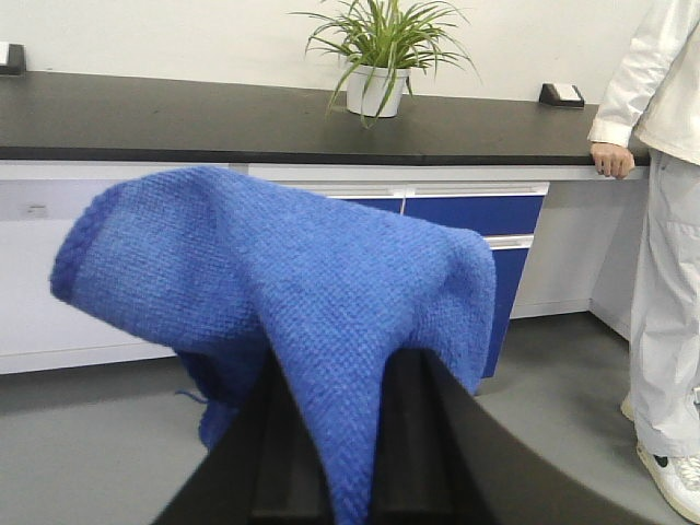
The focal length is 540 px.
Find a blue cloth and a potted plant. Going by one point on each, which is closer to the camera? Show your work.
Blue cloth: at (275, 284), depth ≈ 10.1 cm
Potted plant: at (377, 56), depth ≈ 141.9 cm
Compare the depths: 10.1 < 141.9
Answer: blue cloth
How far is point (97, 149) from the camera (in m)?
0.98
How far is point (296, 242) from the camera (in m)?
0.11
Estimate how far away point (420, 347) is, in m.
0.11
